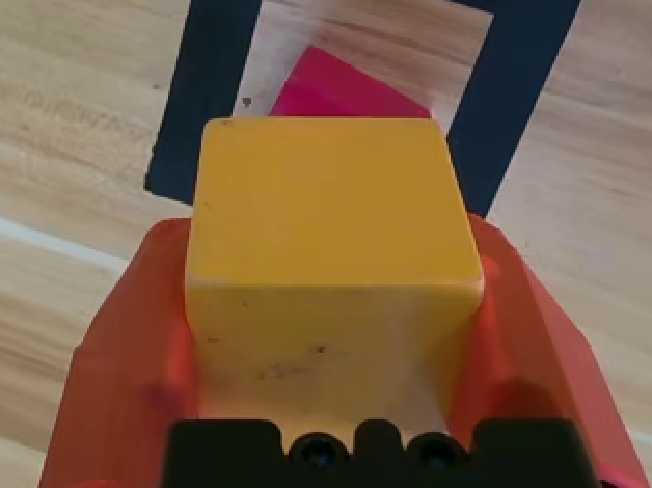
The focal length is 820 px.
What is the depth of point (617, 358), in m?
0.25
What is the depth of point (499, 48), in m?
0.22
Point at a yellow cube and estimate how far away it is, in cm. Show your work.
Pixel: (333, 289)
Edge pixels: (185, 279), (480, 279)
Apparent size = 480 - 185 = 295 px
Physical size ~ 4.2 cm
Distance = focal length * physical size / apparent size = 820 * 4.2 / 295 = 11.7 cm
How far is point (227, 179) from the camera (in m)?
0.13
